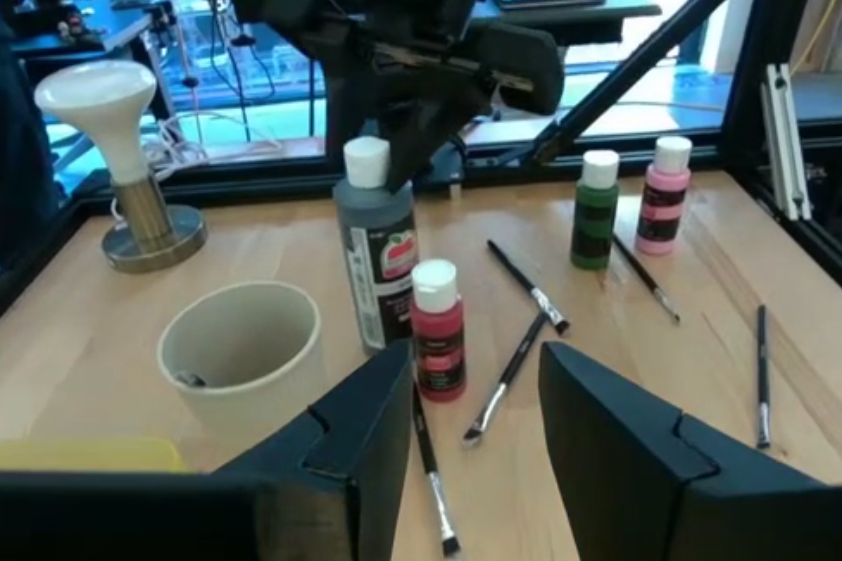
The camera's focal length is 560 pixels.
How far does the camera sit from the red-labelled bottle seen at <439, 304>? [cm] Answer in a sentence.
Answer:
The camera sees the red-labelled bottle seen at <439, 304> at a depth of 33cm.
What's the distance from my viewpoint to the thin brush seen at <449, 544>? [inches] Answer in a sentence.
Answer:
The thin brush seen at <449, 544> lies at roughly 12in from the camera.
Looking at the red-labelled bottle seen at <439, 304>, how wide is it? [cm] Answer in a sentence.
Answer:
The real-world width of the red-labelled bottle seen at <439, 304> is close to 3cm.
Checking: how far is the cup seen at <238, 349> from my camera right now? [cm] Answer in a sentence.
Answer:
Measured from the camera, the cup seen at <238, 349> is 33cm away.
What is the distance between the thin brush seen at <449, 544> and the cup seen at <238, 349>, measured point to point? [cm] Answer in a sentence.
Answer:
The real-world distance between the thin brush seen at <449, 544> and the cup seen at <238, 349> is approximately 16cm.
